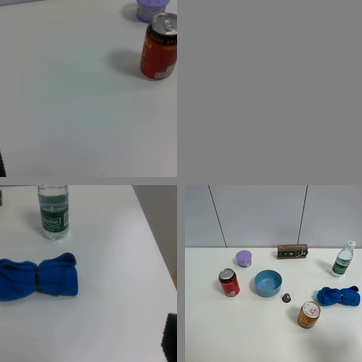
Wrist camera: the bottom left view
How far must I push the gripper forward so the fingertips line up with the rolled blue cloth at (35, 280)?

~26.6 cm

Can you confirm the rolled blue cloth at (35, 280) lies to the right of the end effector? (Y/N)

N

